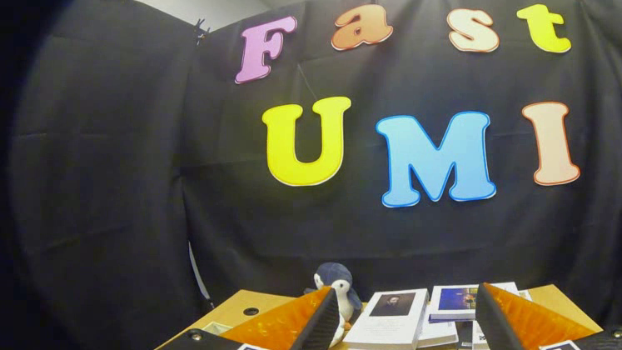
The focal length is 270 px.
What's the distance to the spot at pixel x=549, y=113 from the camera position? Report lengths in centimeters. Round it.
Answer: 60 cm.
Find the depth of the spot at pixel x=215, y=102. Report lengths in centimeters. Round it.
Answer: 112 cm.
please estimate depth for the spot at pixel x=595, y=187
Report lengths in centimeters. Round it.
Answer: 51 cm.
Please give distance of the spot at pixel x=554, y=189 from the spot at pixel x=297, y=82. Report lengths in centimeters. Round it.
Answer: 99 cm.
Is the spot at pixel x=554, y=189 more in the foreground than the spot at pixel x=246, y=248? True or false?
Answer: True.
